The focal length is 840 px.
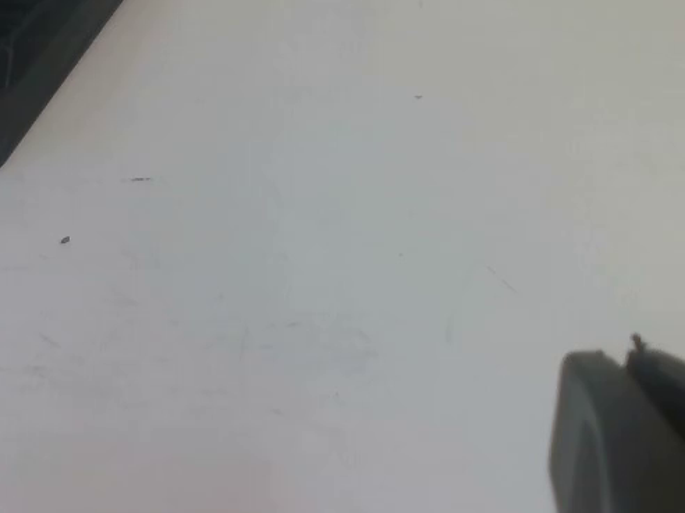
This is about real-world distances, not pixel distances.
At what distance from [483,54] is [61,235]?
0.241m

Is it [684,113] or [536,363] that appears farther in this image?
[684,113]

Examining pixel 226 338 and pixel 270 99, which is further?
pixel 270 99

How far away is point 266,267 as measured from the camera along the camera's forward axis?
321 mm

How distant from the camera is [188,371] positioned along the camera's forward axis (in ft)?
0.924

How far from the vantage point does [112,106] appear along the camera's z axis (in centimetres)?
40.8

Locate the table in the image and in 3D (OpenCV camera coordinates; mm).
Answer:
(348, 256), at (2, 0, 327)

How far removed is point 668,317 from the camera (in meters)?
0.306

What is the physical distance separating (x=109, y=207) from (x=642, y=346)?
0.695 feet

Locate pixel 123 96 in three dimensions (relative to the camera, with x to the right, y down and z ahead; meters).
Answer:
(-0.109, -0.080, 0.415)

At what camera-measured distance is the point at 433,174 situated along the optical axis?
36.8cm

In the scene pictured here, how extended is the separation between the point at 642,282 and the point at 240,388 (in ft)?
0.505

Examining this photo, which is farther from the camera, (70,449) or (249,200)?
(249,200)

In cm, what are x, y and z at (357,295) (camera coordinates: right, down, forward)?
(0.5, 1.4, 31.1)

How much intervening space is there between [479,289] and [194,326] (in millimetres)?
106

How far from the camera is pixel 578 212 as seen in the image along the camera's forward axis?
1.149 ft

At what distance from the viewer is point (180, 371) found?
0.281 m

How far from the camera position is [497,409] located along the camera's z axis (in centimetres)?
27.3
